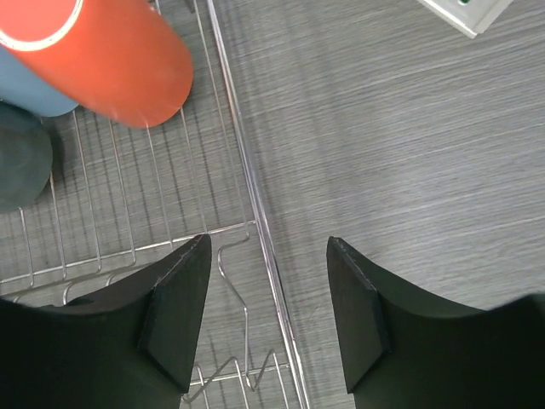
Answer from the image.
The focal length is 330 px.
Putting the adjoining light blue cup located at 23,89 and the orange mug located at 111,54 in a lunchbox without changing their sideways order in the image, on which side does the adjoining light blue cup located at 23,89 end up: right or left?
Answer: left
When passing the adjoining light blue cup located at 23,89 over to the orange mug located at 111,54, does the object travel leftward in the photo?
Answer: no
